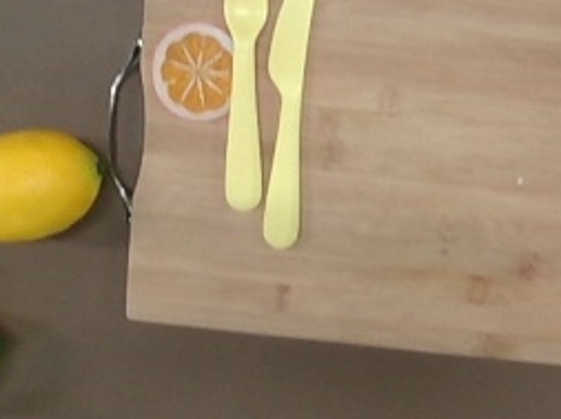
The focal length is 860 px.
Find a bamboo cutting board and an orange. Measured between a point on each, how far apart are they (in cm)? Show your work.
Bamboo cutting board: pixel (493, 116), depth ≈ 52.5 cm
Orange: pixel (191, 72), depth ≈ 51.4 cm
Difference across the image ≈ 18.3 cm
Depth difference = 52.5 − 51.4 = 1.1 cm
Straight-line distance = √(difference across the image² + depth difference²) = √(18.3² + 1.1²) = 18.3 cm
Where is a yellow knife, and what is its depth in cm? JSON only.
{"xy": [296, 16], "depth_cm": 50.9}
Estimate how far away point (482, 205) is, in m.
0.54
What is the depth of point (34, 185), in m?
0.49
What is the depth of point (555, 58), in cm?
51.9
